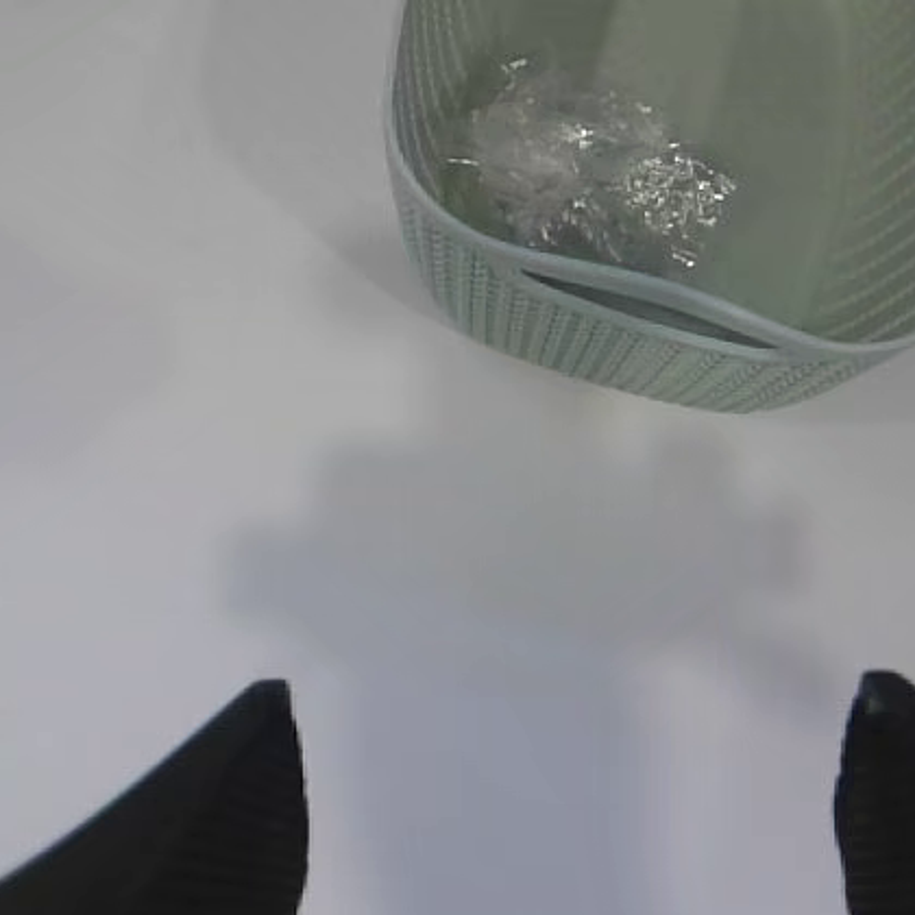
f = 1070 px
- finger alignment to the plastic sheet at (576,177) (centimetres): 0.7 right; 2.4 up
- sideways move to the basket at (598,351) (centimetres): 1.1 right
- approach-axis distance from the fingertips to the plastic sheet (centimetres): 23.0
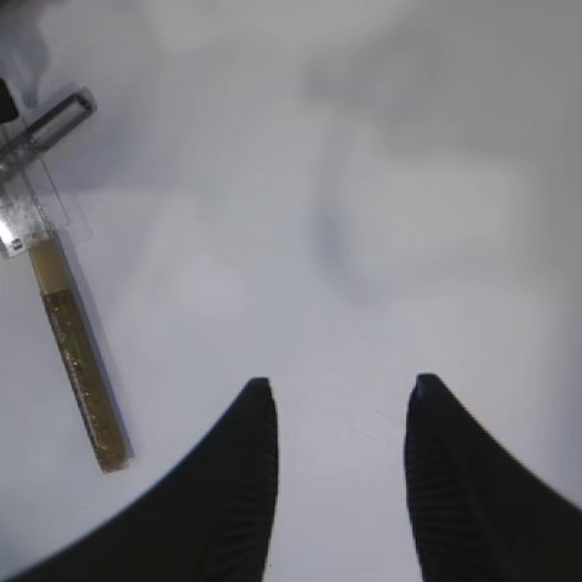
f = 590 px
- sideways move to the gold tube at (80,365) (centimetres): 12.9 left
- approach-axis distance from the fingertips to the gold tube at (80,365) (centimetres): 16.3
